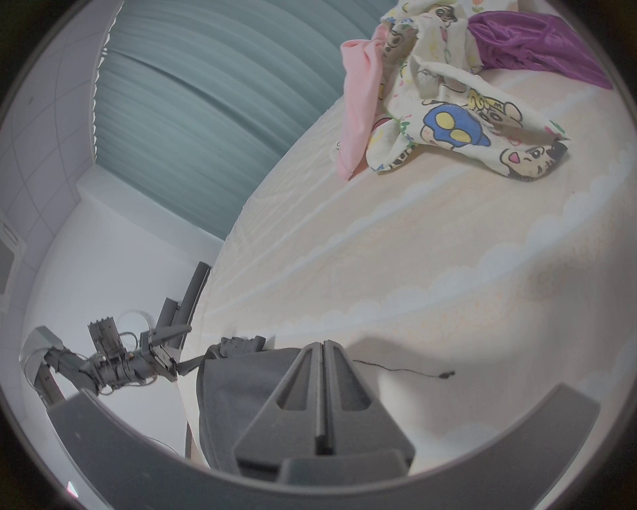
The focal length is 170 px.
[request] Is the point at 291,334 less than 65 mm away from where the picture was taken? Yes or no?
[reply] No
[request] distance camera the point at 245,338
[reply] 234 mm
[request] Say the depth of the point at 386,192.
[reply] 147 mm
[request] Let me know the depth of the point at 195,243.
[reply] 2148 mm
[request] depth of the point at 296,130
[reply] 1202 mm
